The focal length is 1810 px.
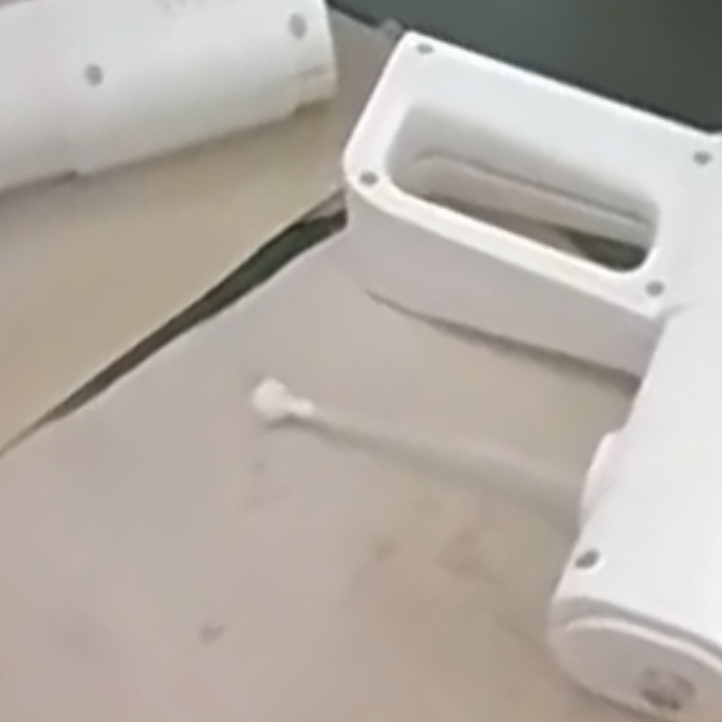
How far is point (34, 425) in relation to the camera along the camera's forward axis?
61.7 cm

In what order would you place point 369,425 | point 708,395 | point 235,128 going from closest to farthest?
1. point 708,395
2. point 369,425
3. point 235,128

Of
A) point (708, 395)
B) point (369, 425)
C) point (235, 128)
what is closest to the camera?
point (708, 395)

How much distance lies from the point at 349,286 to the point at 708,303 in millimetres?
128

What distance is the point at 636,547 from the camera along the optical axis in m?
0.518

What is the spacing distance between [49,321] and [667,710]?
0.261 m

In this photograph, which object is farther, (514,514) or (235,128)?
(235,128)

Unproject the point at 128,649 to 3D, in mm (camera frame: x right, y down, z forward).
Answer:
(-72, 89, 558)

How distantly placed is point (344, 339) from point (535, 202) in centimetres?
8.0

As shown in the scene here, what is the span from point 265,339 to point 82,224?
0.294 ft

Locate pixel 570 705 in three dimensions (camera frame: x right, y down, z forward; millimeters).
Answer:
(63, 103, 548)

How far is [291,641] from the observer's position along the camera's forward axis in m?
0.560

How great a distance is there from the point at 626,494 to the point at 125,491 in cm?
16.9

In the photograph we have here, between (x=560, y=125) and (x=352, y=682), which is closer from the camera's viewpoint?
(x=352, y=682)

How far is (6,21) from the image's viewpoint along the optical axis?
658 millimetres

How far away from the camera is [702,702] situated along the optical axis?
515 millimetres

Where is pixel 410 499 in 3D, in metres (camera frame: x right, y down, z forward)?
(0.016, 0.045, 0.592)

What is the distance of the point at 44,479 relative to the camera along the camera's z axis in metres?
0.603

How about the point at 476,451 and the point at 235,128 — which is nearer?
the point at 476,451

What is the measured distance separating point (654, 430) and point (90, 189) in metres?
0.249

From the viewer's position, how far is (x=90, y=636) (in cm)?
56.1

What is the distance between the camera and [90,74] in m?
0.644

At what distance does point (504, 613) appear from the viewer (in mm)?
569
